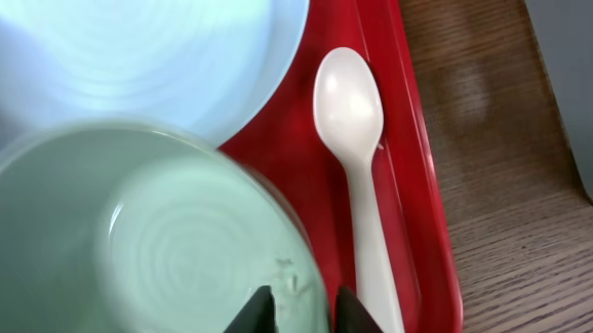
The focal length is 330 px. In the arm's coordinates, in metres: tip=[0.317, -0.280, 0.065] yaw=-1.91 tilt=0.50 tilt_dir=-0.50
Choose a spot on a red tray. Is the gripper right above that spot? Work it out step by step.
Red tray: pixel (278, 147)
Where the gripper would land: (293, 258)
Gap right in the image ~ -0.008 m
Gap up in the image ~ 0.056 m
Image right, in the arm's axes = (cos(yaw), sin(yaw)) = (cos(-1.91), sin(-1.91)) = (-0.333, -0.943)
Image up, in the arm's axes = (-sin(yaw), cos(yaw)) = (0.943, -0.333)
Move = gap right * image right + gap up * image up = -0.008 * (-0.333, -0.943) + 0.056 * (0.943, -0.333) = (0.055, -0.011) m
New position = tip + move = (0.317, -0.280) + (0.055, -0.011) = (0.372, -0.291) m
Length of the move = sqrt(0.055**2 + (-0.011)**2) = 0.056 m
Lined up (within 0.02 m)? 0.056 >= 0.02, so no
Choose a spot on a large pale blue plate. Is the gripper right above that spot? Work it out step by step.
Large pale blue plate: pixel (178, 63)
Where the gripper would land: (293, 258)
Gap right in the image ~ -0.055 m
Gap up in the image ~ 0.094 m
Image right, in the arm's axes = (cos(yaw), sin(yaw)) = (cos(-1.91), sin(-1.91)) = (-0.333, -0.943)
Image up, in the arm's axes = (-sin(yaw), cos(yaw)) = (0.943, -0.333)
Move = gap right * image right + gap up * image up = -0.055 * (-0.333, -0.943) + 0.094 * (0.943, -0.333) = (0.107, 0.021) m
New position = tip + move = (0.317, -0.280) + (0.107, 0.021) = (0.424, -0.259) m
Length of the move = sqrt(0.107**2 + 0.021**2) = 0.109 m
Lined up (within 0.02 m)? 0.109 >= 0.02, so no
